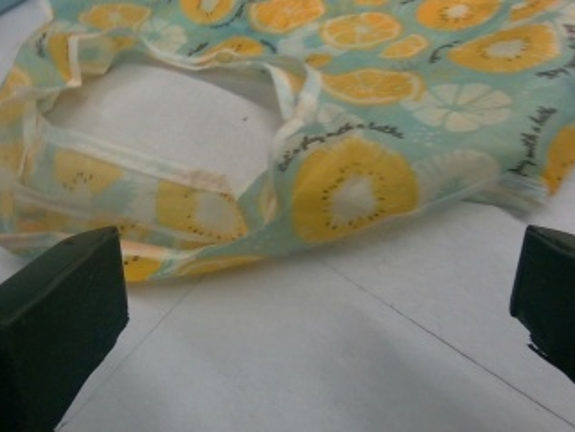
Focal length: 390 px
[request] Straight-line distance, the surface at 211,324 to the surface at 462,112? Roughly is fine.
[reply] 132 mm
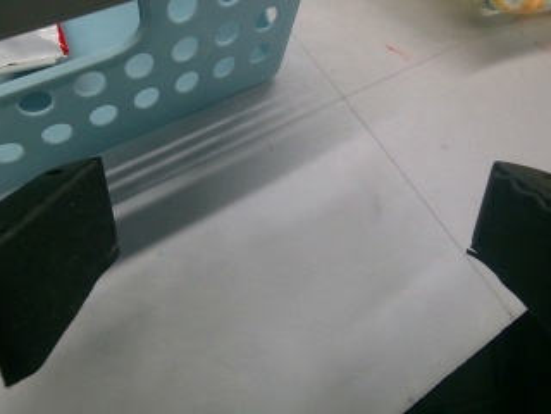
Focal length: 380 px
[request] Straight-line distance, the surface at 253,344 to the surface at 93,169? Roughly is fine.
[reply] 75 mm
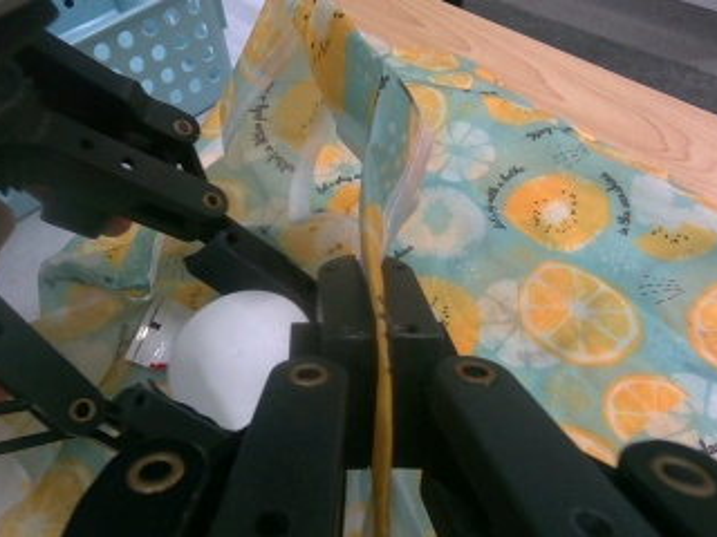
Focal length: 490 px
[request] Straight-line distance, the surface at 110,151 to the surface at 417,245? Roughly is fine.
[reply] 169 mm
